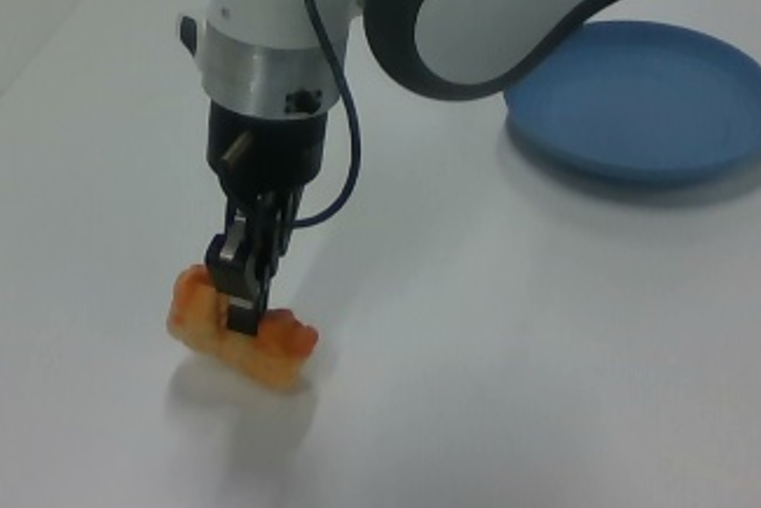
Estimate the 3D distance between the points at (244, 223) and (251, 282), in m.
0.043
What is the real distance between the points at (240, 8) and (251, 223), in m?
0.143
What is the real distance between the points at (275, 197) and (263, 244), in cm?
3.1
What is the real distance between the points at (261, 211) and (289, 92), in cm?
9.2
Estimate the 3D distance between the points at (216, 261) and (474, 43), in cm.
23.6
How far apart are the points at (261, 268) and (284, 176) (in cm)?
7.9
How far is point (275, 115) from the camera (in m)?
0.849
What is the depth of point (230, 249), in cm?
88.7
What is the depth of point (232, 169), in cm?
88.2
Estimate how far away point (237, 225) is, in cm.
89.4
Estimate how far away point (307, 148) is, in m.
0.878
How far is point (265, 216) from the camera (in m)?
0.909
